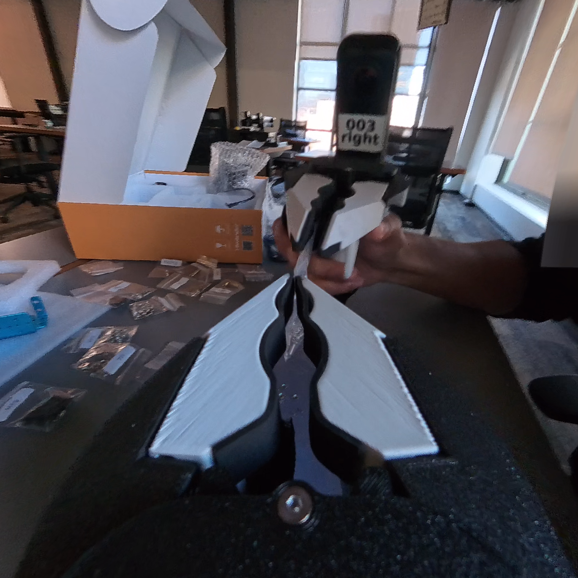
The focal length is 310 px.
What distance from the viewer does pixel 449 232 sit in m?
3.401

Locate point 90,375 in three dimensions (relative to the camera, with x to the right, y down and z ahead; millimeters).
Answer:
(-174, 78, 272)

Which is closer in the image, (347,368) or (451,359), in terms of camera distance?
(347,368)

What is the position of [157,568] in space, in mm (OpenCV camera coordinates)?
(-19, 41, 43)

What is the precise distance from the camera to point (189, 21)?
20.63 inches

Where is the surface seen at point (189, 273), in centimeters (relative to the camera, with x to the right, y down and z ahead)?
(-14.3, -1.9, 45.3)

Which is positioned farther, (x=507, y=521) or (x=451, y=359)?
(x=451, y=359)

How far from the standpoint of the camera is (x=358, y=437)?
64mm

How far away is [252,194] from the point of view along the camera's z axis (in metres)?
0.633

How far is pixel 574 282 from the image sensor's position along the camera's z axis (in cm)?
33.2

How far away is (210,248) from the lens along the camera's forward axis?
48.6 centimetres

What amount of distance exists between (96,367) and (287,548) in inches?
11.54

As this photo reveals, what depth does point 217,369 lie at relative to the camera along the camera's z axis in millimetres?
83

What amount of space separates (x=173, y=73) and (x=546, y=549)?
0.810 metres

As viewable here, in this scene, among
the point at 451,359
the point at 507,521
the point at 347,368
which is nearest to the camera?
the point at 507,521

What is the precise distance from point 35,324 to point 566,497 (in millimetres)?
479

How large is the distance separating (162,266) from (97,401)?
26.4 cm

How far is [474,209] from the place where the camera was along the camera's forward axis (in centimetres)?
453.4

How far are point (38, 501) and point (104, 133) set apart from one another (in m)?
0.404

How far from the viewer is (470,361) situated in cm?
31.3

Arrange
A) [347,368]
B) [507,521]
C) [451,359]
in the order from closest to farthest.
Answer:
1. [507,521]
2. [347,368]
3. [451,359]

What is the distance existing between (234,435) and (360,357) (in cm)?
4.1

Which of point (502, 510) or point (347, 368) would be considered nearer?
point (502, 510)
